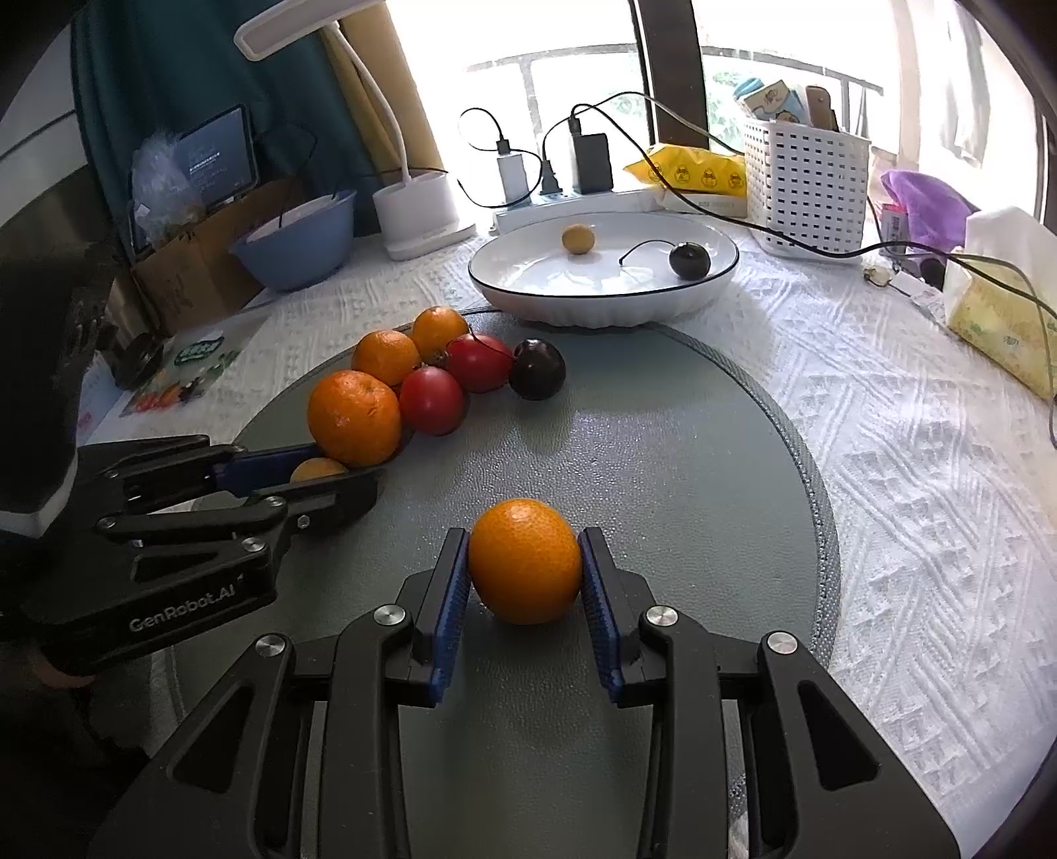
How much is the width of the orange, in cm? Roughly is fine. 3
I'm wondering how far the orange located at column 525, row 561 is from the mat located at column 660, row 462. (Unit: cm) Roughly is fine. 8
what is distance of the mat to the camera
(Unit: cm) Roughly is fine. 15
